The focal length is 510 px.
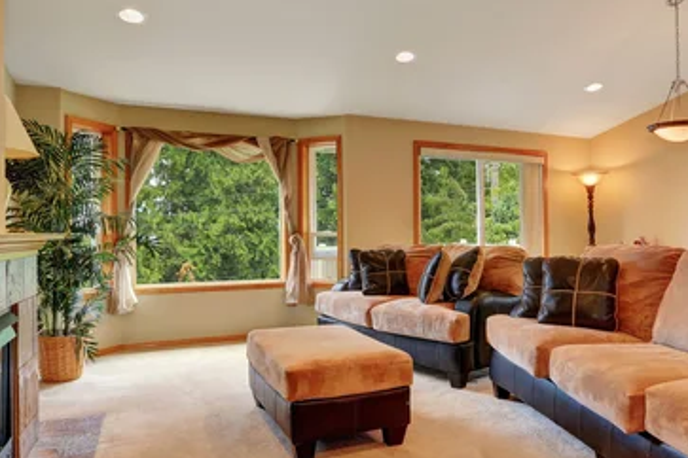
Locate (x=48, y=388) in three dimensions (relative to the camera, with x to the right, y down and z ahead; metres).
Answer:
(-2.06, 1.12, 3.81)

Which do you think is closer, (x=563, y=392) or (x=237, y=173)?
(x=563, y=392)

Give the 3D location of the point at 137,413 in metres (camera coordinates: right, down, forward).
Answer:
(-1.22, 1.11, 3.21)

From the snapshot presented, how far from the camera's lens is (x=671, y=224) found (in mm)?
5210

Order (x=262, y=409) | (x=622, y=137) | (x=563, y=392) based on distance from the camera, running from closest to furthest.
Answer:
(x=563, y=392)
(x=262, y=409)
(x=622, y=137)

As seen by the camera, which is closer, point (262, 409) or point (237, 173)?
point (262, 409)

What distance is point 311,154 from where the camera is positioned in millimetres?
5530

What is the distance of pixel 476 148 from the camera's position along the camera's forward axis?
5761 millimetres

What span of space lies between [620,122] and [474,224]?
7.01ft

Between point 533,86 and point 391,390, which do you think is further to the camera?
point 533,86

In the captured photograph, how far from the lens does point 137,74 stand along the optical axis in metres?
4.36

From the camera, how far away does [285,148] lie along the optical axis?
5412 mm

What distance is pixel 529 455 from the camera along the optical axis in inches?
92.7

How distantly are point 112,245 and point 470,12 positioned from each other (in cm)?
356

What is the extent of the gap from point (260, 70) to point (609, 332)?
3337 mm

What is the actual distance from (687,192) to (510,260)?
2688 millimetres

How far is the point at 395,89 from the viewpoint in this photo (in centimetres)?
478

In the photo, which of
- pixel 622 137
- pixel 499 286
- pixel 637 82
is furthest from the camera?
pixel 622 137

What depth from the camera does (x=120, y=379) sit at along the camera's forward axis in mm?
3976

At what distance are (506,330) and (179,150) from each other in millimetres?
3758

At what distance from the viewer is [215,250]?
5364mm

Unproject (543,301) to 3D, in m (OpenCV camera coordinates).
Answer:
(1.21, 0.44, 2.96)

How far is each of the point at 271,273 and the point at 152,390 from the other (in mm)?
2086
